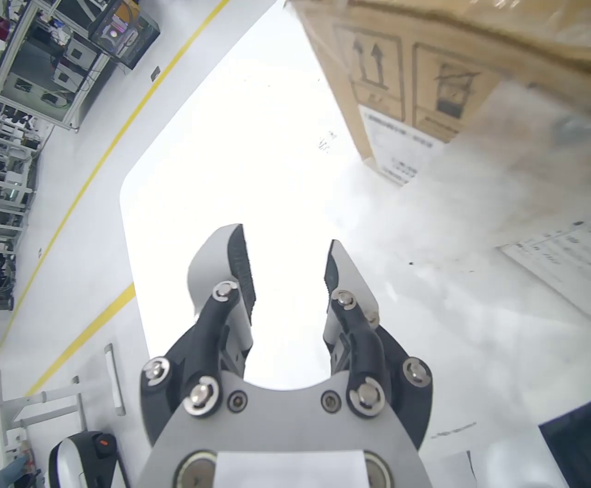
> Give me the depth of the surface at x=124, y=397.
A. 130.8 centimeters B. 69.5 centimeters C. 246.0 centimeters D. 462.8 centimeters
A. 130.8 centimeters
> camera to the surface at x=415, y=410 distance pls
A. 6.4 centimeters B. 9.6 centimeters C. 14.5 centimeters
A. 6.4 centimeters
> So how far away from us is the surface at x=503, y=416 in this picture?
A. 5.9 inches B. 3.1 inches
A. 5.9 inches
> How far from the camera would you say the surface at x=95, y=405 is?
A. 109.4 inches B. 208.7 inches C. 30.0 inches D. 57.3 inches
D. 57.3 inches
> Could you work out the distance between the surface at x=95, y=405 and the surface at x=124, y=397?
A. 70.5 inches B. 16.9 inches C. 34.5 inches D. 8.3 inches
B. 16.9 inches
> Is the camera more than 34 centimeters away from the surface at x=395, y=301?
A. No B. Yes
A. No
